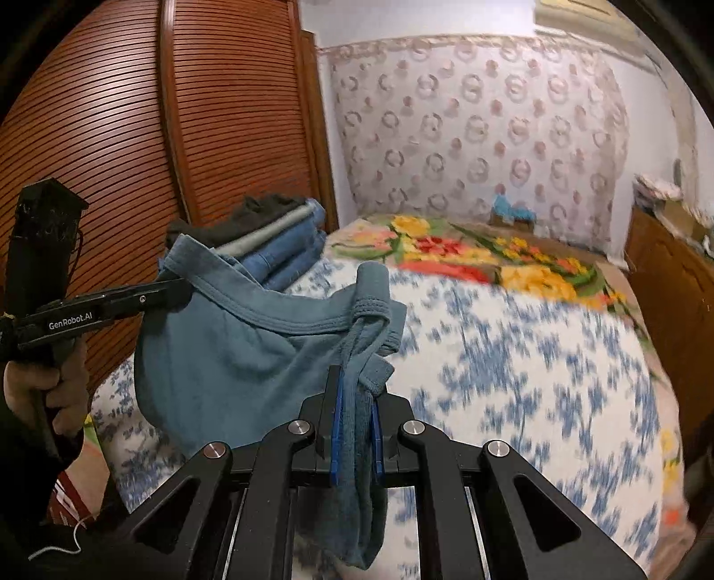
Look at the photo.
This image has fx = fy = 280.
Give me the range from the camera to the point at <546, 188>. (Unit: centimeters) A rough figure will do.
~145 centimeters

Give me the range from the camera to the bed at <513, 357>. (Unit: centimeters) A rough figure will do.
~27 centimeters

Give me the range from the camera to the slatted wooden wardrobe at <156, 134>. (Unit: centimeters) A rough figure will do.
~59 centimeters

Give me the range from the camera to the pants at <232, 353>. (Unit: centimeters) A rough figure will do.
~17 centimeters

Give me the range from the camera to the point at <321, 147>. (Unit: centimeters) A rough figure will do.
~142 centimeters

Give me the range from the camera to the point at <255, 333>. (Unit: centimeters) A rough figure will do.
~17 centimeters

